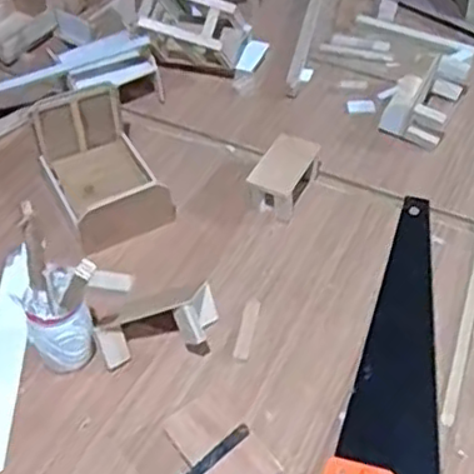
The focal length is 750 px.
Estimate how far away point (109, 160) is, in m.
0.906
